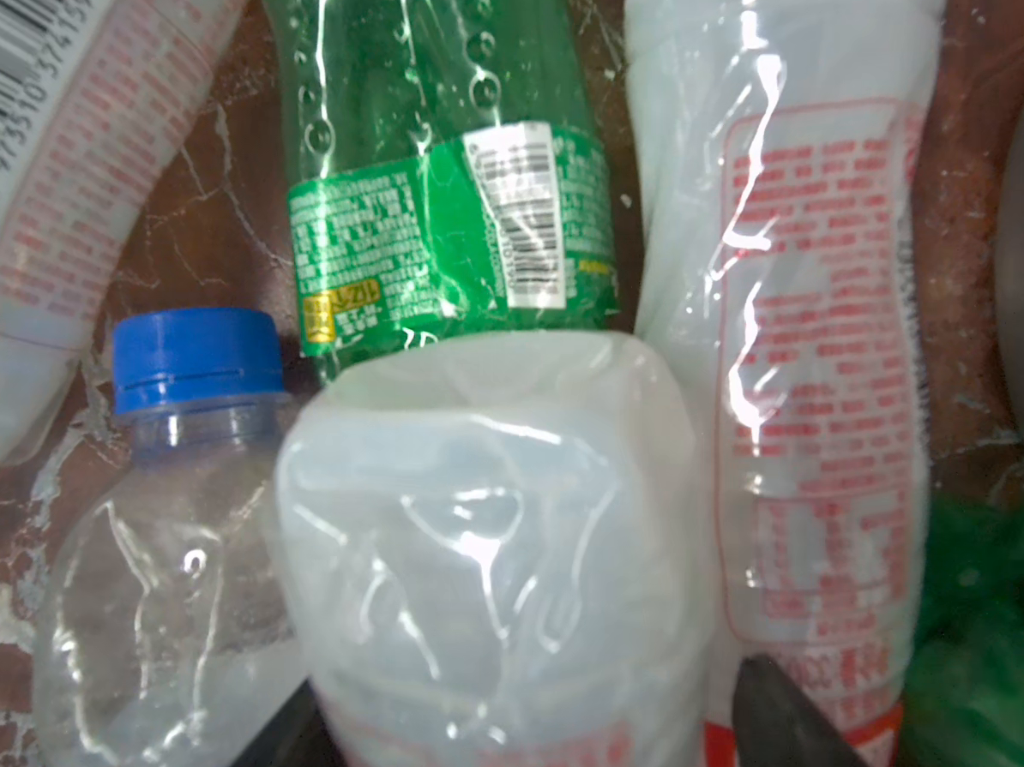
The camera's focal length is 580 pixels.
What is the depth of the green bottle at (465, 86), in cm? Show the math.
Actual size ≈ 5.7 cm
Opposite edges: (284, 109), (581, 72)
Size in pixels = √((581 - 284)² + (109 - 72)²) = 299 px
Depth = focal length × actual size / size in pixels = 580 × 5.7 / 299 = 11.1 cm
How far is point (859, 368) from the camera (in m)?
0.092
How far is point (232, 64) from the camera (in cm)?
14.5
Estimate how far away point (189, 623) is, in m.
0.096
